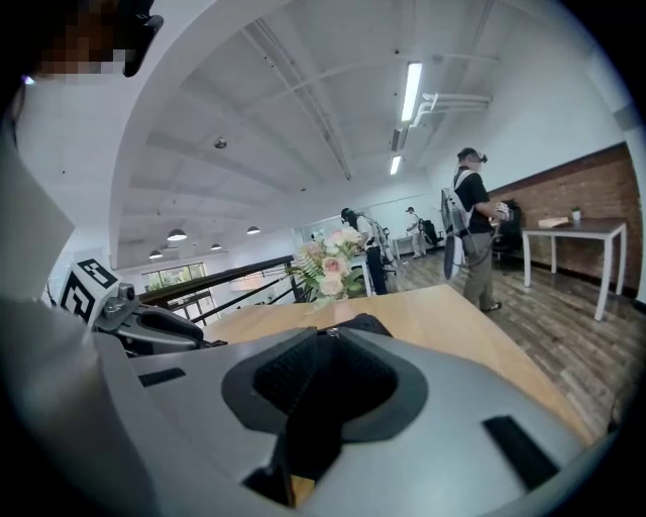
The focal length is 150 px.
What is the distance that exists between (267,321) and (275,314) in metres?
0.069

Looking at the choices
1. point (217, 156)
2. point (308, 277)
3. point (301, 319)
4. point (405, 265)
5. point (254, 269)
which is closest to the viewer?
point (308, 277)

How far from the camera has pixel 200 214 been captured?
4.611 meters

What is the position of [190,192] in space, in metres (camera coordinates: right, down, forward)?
(-3.992, -1.841, 3.470)

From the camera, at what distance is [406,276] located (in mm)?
3132

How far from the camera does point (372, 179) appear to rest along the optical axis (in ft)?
17.196

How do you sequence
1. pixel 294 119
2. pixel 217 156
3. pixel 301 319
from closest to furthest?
pixel 301 319 → pixel 294 119 → pixel 217 156

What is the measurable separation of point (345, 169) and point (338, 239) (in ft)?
17.128

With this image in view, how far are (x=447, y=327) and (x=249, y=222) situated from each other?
24.724 feet

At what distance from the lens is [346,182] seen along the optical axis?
5.579 m

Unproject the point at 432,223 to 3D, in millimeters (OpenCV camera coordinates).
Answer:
(3727, -1061, 4588)

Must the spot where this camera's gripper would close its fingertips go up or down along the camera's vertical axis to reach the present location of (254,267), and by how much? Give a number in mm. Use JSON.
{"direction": "down", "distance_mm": 66}

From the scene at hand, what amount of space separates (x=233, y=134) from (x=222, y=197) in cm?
269.0

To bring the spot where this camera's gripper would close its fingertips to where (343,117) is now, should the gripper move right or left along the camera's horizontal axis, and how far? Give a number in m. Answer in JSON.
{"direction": "right", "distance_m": 0.391}

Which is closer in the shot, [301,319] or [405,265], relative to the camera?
[301,319]

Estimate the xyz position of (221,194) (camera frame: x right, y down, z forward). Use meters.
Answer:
(-3.520, -2.046, 4.431)

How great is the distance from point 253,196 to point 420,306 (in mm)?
6358

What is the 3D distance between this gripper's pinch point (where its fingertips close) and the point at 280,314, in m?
0.682

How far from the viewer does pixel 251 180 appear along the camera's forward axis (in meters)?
4.260

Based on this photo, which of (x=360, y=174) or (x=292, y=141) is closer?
(x=292, y=141)

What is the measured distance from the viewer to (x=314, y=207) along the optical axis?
19.817 feet

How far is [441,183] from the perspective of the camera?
3698 millimetres

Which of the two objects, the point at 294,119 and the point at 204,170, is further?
the point at 204,170

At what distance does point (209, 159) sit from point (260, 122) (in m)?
1.593

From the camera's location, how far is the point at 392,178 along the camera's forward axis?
4.983m

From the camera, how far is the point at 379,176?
5142 millimetres

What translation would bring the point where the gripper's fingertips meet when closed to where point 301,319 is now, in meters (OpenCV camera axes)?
(-0.091, 0.219, 0.495)
